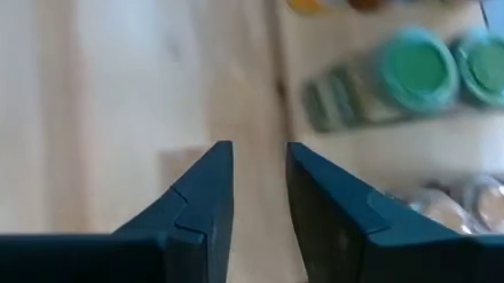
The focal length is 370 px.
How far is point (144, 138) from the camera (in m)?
0.302
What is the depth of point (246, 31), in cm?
33.9
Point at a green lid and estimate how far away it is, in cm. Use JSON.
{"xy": [417, 67], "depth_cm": 19.3}
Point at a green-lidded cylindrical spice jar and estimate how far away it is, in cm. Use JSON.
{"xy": [488, 53], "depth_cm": 20.0}
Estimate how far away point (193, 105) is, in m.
0.315
